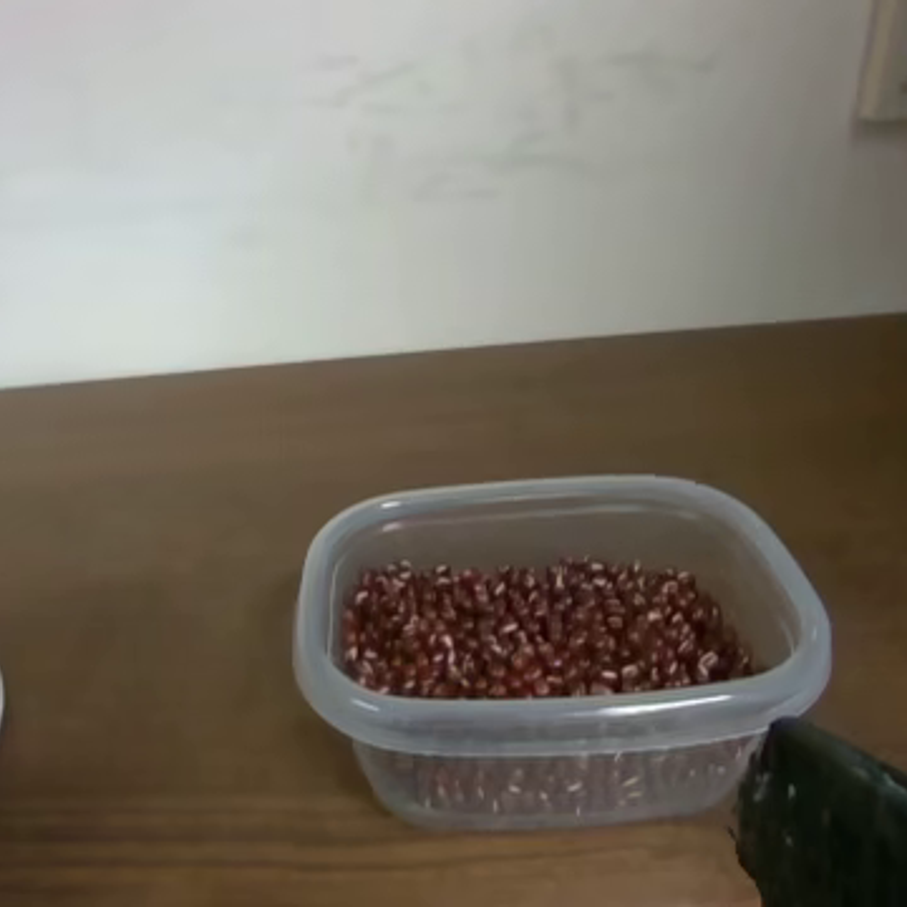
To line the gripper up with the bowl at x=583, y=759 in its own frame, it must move 0.107 m down.
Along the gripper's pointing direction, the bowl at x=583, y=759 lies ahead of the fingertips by 0.106 m.
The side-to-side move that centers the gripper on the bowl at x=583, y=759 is 0.062 m to the right.
